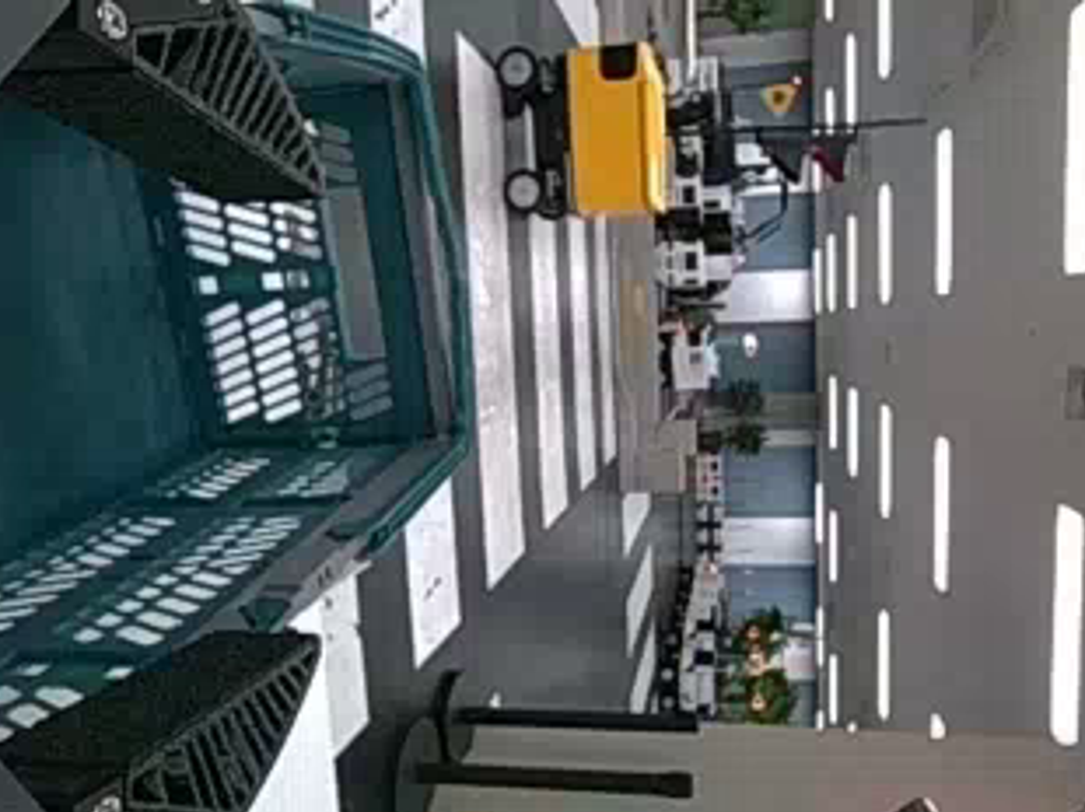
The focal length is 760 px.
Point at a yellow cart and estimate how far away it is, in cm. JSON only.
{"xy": [593, 92], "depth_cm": 333.2}
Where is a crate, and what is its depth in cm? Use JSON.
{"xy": [274, 421], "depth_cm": 41.1}
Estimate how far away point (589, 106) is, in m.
3.36
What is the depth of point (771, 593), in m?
13.71
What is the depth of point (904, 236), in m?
7.24
